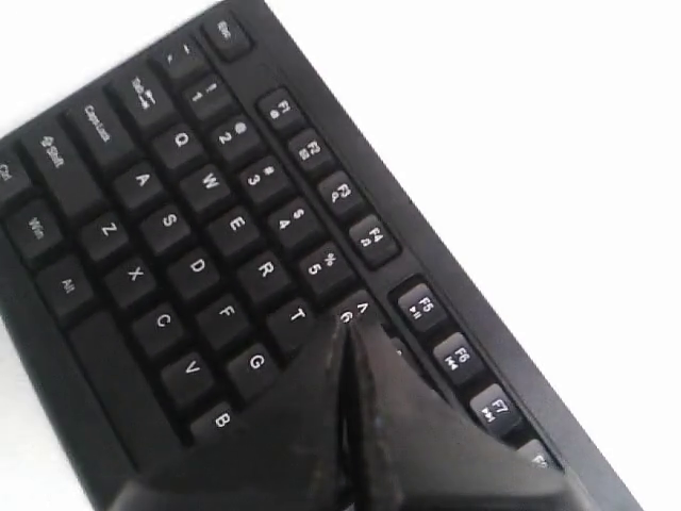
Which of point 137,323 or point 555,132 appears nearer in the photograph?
point 137,323

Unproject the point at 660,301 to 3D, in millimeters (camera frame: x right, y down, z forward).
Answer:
(113, 24, 186)

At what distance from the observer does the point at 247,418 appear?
0.238 feet

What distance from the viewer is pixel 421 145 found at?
7.92 inches

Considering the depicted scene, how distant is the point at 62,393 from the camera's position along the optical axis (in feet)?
0.57

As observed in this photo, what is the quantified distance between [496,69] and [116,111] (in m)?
0.14

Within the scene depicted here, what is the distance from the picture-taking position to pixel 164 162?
0.18 meters

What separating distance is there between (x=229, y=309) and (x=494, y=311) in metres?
0.09

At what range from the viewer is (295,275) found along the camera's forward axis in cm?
17.4

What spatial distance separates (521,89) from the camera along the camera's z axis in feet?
0.67

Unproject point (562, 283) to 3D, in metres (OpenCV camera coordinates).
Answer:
(0.080, 0.018, 0.189)

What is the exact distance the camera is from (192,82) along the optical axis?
19.0cm

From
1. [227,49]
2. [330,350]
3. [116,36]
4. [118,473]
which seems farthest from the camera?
[116,36]

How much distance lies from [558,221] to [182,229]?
0.441 feet

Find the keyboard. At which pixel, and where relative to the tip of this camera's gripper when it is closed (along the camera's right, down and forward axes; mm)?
[192, 214], offset (-52, -41, 60)

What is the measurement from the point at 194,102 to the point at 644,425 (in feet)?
0.62

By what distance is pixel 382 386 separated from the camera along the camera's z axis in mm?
83

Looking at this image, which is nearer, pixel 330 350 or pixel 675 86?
pixel 330 350
